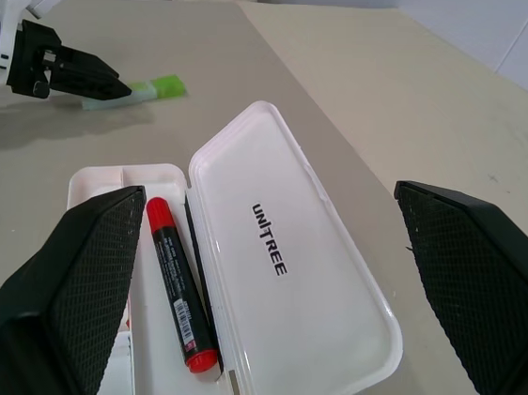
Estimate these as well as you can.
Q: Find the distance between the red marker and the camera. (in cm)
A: Approximately 20.4cm.
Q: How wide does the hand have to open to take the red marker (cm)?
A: Approximately 1.8cm.
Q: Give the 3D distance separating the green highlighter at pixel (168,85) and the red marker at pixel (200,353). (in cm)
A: Approximately 31.0cm.
